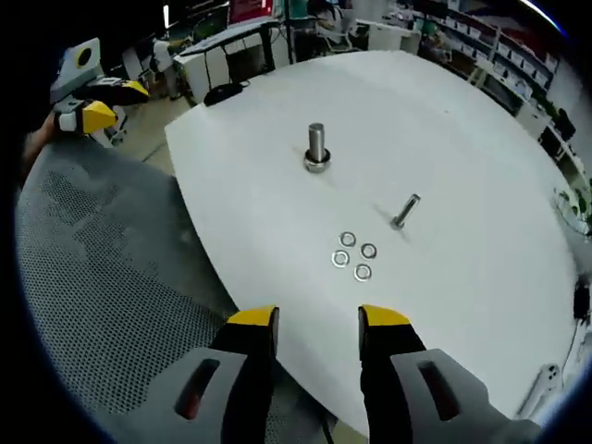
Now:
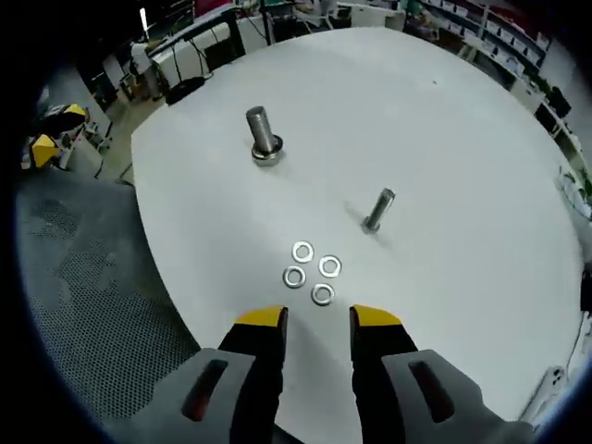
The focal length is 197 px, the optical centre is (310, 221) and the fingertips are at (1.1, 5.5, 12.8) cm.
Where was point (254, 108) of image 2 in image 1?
[315, 124]
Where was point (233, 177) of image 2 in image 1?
[285, 178]
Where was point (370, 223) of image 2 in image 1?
[398, 221]
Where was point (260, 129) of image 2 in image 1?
[317, 143]
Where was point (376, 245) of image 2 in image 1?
[402, 241]
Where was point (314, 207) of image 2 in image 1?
[354, 207]
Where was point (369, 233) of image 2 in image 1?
[396, 229]
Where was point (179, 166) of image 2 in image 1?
[228, 162]
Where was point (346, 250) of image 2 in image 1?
[379, 241]
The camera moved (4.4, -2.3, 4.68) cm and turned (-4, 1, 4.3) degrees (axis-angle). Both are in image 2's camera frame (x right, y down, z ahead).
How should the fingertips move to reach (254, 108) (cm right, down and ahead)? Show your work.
Match in image 1: (315, 124)
Lens distortion: too large to triangulate
Depth by eye ≈ 15.6 cm
Right of the camera ≈ -5.2 cm
Down from the camera ≈ -10.6 cm
Offset = (right, down, depth) − fingertips = (-5.2, -10.6, 15.6) − (1.1, 5.5, 12.8) = (-6.3, -16.1, 2.8) cm
Between the fingers? no
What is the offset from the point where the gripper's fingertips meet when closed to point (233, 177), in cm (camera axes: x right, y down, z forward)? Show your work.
Match in image 1: (285, 178)
Lens distortion: too large to triangulate
Depth by eye ≈ 20.8 cm
Right of the camera ≈ -8.8 cm
Down from the camera ≈ -5.1 cm
Offset = (right, down, depth) − fingertips = (-8.8, -5.1, 20.8) − (1.1, 5.5, 12.8) = (-9.9, -10.6, 8.0) cm
Between the fingers? no
